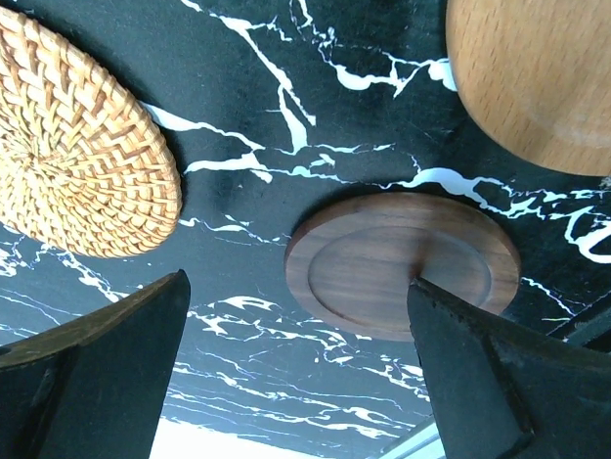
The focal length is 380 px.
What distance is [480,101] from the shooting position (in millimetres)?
93

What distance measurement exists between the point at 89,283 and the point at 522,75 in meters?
0.21

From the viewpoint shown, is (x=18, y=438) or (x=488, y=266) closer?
(x=18, y=438)

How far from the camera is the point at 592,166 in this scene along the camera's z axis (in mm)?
100

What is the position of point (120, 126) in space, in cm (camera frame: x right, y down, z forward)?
(-5.7, -3.2, 11.7)

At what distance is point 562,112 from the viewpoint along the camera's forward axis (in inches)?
3.60

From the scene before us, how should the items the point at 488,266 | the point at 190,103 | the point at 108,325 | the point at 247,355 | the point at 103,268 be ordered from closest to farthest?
the point at 108,325
the point at 190,103
the point at 488,266
the point at 103,268
the point at 247,355

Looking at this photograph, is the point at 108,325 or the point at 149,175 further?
the point at 149,175

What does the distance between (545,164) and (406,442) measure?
29.2 cm

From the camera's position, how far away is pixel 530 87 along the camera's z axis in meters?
0.09

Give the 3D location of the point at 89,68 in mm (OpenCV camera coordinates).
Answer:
(-60, -44, 104)

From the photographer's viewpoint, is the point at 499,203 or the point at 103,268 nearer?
the point at 499,203

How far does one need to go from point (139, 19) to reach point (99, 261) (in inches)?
5.07

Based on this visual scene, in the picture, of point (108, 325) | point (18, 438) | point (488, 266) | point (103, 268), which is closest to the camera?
point (18, 438)

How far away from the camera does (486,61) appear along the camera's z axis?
0.09 m

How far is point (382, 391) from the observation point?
0.25 m

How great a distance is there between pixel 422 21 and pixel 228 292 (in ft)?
0.47

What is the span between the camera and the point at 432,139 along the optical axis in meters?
0.11

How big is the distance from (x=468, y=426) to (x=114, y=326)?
0.291 ft

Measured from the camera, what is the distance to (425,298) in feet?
0.41

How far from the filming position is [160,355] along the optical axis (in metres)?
0.12

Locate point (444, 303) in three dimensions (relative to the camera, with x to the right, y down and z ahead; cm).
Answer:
(4.0, 2.1, 11.0)
